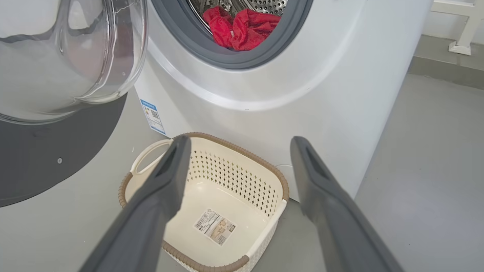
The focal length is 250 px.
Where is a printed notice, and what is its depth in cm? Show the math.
Pixel: (215, 226)
Edges: (201, 216), (229, 236)
Size in pixels = sqrt((229 - 201)^2 + (236 - 216)^2) = 34 px
Physical size ≈ 8.1 cm
Distance = focal length * physical size / size in pixels = 250 * 8.1 / 34 = 59.6 cm
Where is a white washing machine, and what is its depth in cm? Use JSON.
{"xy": [33, 33], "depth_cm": 23.7}
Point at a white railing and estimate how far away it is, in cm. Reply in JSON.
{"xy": [477, 11], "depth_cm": 89.5}
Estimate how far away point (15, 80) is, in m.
0.24
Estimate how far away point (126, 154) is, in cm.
76.7
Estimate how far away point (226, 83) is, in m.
0.51
